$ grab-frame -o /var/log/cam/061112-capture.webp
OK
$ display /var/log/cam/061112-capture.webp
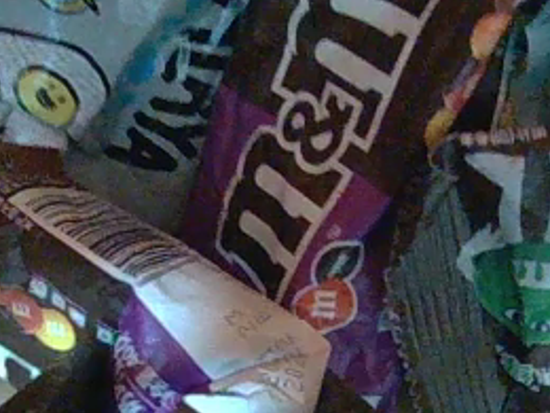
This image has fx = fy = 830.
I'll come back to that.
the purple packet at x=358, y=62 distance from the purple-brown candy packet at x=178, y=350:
0.052 m
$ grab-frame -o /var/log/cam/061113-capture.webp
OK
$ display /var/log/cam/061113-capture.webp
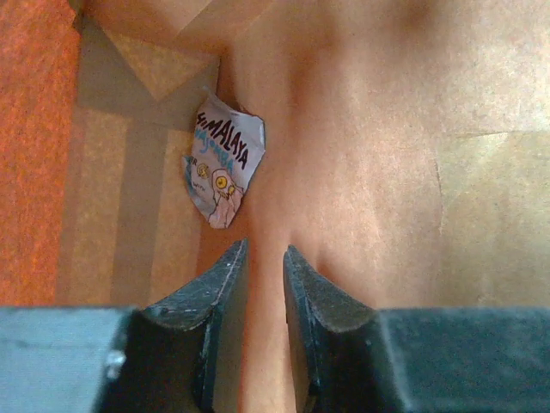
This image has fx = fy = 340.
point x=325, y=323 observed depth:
0.062 m
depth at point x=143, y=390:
0.043 m
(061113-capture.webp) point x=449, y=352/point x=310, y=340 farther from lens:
Point x=310, y=340
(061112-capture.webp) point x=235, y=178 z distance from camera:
0.144 m
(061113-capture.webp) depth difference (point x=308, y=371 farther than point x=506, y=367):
0.044 m
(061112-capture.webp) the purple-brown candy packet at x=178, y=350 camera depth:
0.110 m
